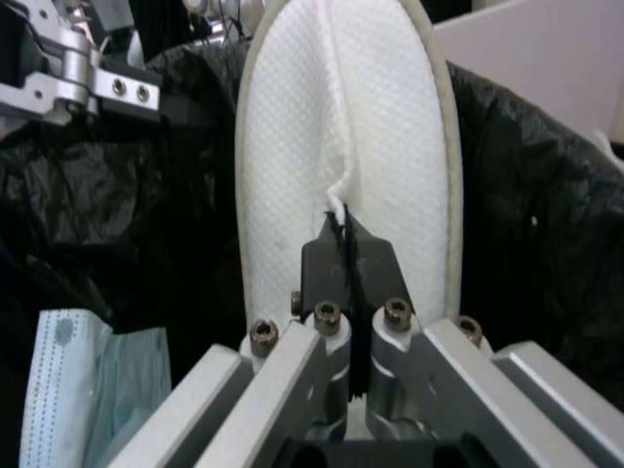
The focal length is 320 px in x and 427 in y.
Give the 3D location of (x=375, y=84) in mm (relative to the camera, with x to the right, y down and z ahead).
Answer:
(32, -57, 163)

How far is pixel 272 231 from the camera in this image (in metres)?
0.178

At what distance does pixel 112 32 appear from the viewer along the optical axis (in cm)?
189.2

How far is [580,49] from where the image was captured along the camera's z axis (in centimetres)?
77.1

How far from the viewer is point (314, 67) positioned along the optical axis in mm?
168

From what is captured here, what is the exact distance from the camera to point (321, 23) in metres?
0.164

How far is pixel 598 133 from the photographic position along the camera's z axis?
91.0cm

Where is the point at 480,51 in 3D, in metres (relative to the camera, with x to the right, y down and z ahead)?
(0.329, -0.270, 0.623)

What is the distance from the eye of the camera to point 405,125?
0.158 metres

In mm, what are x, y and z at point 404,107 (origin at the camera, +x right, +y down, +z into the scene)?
(46, -48, 159)

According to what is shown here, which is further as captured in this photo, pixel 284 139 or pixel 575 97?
pixel 575 97

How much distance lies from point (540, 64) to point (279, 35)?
0.788 meters

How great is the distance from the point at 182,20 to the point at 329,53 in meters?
1.580

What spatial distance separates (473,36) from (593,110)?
0.546m

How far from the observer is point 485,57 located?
2.082ft

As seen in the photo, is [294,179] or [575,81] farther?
[575,81]

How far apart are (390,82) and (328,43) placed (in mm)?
35

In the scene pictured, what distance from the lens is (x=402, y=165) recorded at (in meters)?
0.155

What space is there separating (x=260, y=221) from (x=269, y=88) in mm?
57

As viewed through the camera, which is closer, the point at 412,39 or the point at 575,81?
the point at 412,39

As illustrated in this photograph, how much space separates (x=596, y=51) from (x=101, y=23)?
2.357 meters
